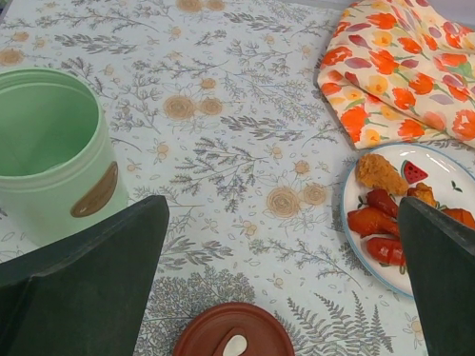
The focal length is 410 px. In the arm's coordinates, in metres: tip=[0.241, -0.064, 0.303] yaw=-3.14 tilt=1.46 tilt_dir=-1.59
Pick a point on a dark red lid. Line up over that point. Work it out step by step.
Dark red lid: at (235, 319)
Going straight down, the gripper lands at: (232, 336)
Gap right in the image ≈ 0.002 m
Gap up in the image ≈ 0.016 m
Image right, in the arm's axes = (cos(yaw), sin(yaw)) = (cos(-3.14), sin(-3.14)) = (-1.000, -0.002)
Image up, in the arm's axes = (-sin(yaw), cos(yaw)) = (0.002, -1.000)
Move = gap right * image right + gap up * image up = 0.002 * (-1.000, -0.002) + 0.016 * (0.002, -1.000) = (-0.002, -0.016) m
New position = tip + move = (0.241, -0.064) + (-0.002, -0.016) = (0.239, -0.080) m
Length of the move = sqrt((-0.002)^2 + (-0.016)^2) = 0.016 m
Lined up before the move (within 0.02 m)? 0.016 < 0.02, so yes
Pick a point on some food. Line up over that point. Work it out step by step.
Food: at (375, 172)
Going straight down, the gripper lands at: (232, 336)
Gap right in the image ≈ 0.153 m
Gap up in the image ≈ 0.184 m
Image right, in the arm's axes = (cos(yaw), sin(yaw)) = (cos(-3.14), sin(-3.14)) = (-1.000, -0.002)
Image up, in the arm's axes = (-sin(yaw), cos(yaw)) = (0.002, -1.000)
Move = gap right * image right + gap up * image up = 0.153 * (-1.000, -0.002) + 0.184 * (0.002, -1.000) = (-0.153, -0.184) m
New position = tip + move = (0.241, -0.064) + (-0.153, -0.184) = (0.088, -0.248) m
Length of the move = sqrt((-0.153)^2 + (-0.184)^2) = 0.239 m
Lined up before the move (within 0.02 m)? 0.239 >= 0.02, so no
